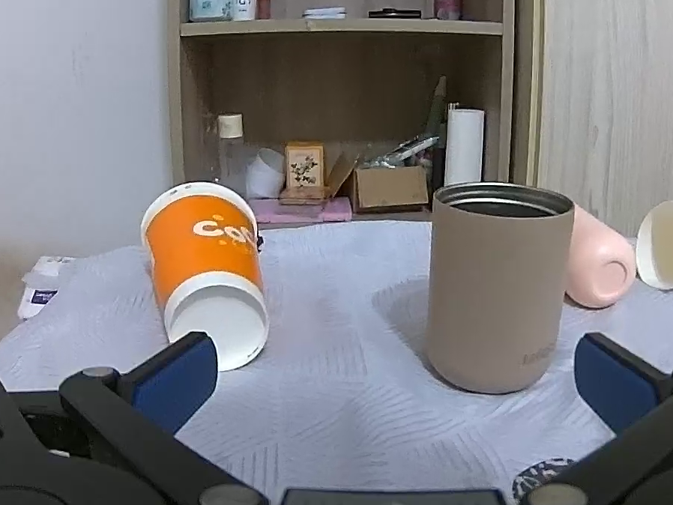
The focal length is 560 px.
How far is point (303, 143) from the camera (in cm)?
99.3
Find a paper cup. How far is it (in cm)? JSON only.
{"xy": [205, 262], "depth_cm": 31.1}
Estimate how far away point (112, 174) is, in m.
1.114
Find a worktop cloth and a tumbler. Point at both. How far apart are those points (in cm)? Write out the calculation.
Worktop cloth: pixel (354, 403), depth ≈ 28.4 cm
Tumbler: pixel (495, 288), depth ≈ 27.4 cm
Difference in the image plane ≈ 9.5 cm
Depth difference = 28.4 - 27.4 = 1.0 cm
Total distance = sqrt(difference in the image plane^2 + depth difference^2) = sqrt(9.5^2 + 1.0^2) = 9.6 cm
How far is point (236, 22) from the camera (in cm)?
73.4
